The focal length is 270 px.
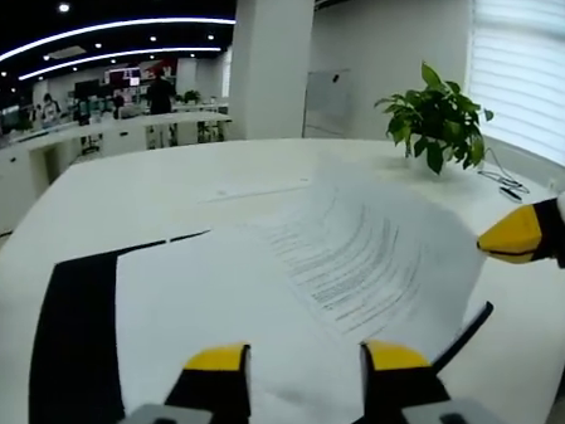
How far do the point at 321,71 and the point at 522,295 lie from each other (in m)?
3.692

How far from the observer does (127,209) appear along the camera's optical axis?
436 mm

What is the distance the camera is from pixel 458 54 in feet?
5.828

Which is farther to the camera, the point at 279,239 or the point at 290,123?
the point at 290,123

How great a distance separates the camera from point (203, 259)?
0.991ft

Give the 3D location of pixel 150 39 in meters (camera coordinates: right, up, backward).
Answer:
(-3.366, 4.264, -4.926)

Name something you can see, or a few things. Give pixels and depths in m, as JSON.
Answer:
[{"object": "lifted page", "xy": [368, 254], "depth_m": 0.315}]

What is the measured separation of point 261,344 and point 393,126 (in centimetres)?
86.6

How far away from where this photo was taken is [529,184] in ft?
3.303

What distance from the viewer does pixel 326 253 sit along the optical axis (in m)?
0.321

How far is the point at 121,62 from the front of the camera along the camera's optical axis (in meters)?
5.167

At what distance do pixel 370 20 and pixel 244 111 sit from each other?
2002 mm

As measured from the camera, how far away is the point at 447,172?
0.865 meters

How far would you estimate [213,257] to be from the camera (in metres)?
0.308

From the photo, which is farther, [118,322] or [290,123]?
[290,123]

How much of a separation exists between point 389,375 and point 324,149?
100.5 centimetres

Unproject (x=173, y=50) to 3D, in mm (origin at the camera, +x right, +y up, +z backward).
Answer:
(-2977, 4250, -5628)

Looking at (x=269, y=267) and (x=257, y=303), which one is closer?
(x=257, y=303)
